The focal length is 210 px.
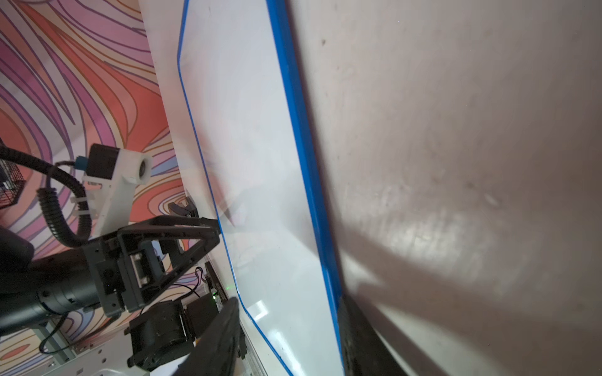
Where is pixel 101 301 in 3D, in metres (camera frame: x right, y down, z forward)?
(-0.172, 0.096, 0.191)

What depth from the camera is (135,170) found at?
0.23 m

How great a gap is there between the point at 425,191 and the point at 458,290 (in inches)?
1.18

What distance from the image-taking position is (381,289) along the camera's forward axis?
3.47 inches

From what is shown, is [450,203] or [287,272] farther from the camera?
[287,272]

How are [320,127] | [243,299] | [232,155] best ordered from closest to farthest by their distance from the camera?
[320,127], [232,155], [243,299]

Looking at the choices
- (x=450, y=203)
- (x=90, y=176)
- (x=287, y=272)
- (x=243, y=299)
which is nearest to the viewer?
(x=450, y=203)

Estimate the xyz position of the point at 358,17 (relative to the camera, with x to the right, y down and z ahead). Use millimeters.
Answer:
(19, -45, 60)

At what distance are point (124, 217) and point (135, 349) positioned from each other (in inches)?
10.04

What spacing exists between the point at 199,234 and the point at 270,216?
11.9cm

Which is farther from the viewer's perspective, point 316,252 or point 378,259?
point 316,252

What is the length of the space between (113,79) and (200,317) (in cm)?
51.1

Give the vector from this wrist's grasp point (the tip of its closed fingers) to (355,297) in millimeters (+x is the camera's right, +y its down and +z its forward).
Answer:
(31, -1, 8)

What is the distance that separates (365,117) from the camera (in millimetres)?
68

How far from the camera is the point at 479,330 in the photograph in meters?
0.06

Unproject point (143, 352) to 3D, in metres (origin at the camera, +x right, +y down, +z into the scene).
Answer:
(-0.243, 0.254, 0.347)

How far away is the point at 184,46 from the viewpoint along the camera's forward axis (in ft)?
0.73

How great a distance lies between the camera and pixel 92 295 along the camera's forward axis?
0.20 metres

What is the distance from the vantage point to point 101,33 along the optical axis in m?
0.43

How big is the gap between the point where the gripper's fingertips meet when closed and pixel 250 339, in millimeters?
309

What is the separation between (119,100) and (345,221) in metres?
0.60

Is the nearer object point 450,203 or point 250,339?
point 450,203

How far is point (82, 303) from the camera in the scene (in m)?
0.20

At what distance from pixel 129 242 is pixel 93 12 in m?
0.50

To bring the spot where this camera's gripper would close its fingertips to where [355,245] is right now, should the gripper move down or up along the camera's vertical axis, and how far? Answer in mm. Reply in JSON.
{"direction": "up", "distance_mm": 27}

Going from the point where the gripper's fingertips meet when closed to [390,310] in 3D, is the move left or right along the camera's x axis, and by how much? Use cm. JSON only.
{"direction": "right", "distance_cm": 4.0}

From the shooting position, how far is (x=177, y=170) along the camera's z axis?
58.5 centimetres
